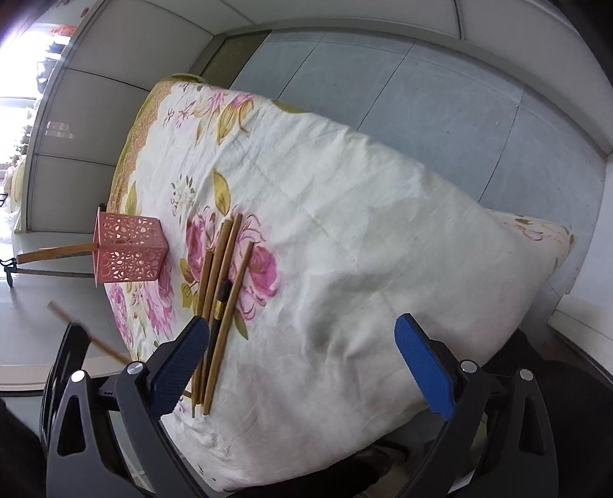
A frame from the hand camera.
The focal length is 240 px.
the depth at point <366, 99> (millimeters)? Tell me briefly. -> The distance from the camera to point <366, 99> is 443 millimeters.
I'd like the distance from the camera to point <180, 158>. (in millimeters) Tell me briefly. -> Point <180, 158> has a depth from the camera of 271 millimeters.
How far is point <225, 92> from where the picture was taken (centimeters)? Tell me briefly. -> The camera sees point <225, 92> at a depth of 22.7 centimeters.
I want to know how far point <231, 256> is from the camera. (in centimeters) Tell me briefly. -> From the lens, point <231, 256> is about 20.3 centimeters away.
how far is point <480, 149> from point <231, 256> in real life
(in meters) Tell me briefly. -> Taking depth into account, point <231, 256> and point <480, 149> are 0.462 meters apart.
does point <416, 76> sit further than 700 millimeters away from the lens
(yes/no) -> no
